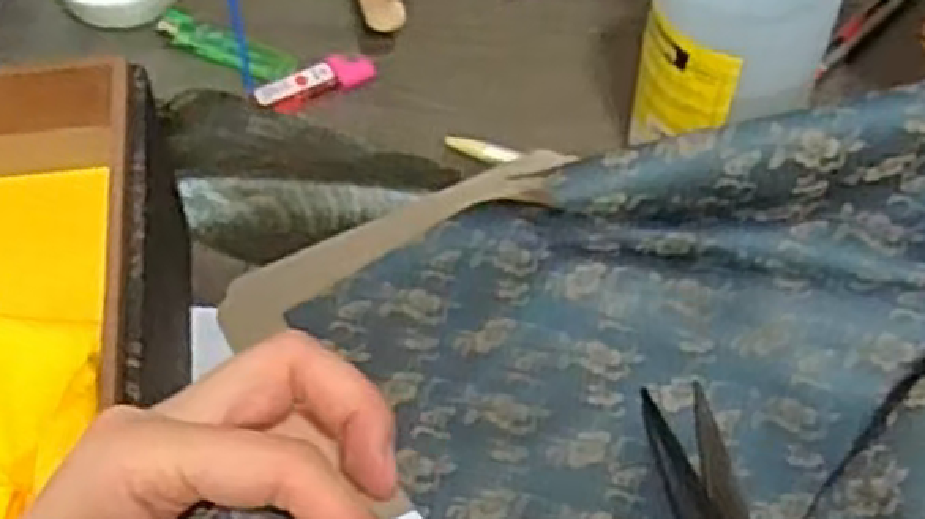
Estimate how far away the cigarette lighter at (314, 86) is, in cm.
64.7
